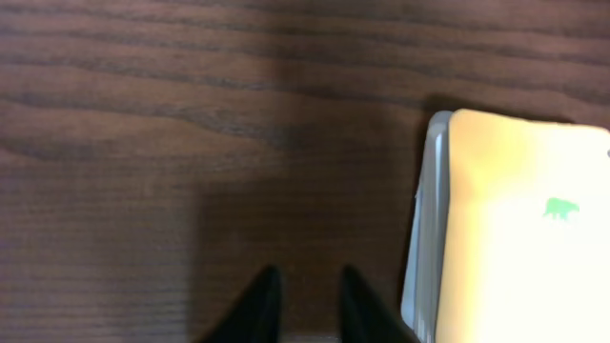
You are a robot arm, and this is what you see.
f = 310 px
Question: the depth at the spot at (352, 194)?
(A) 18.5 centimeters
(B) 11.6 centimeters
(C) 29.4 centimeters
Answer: B

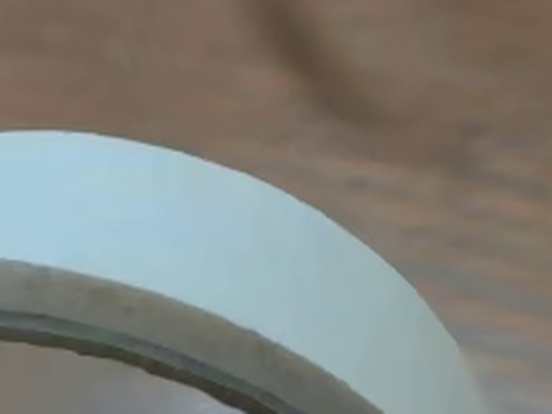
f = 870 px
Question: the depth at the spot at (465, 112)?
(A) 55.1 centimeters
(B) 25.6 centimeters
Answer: B

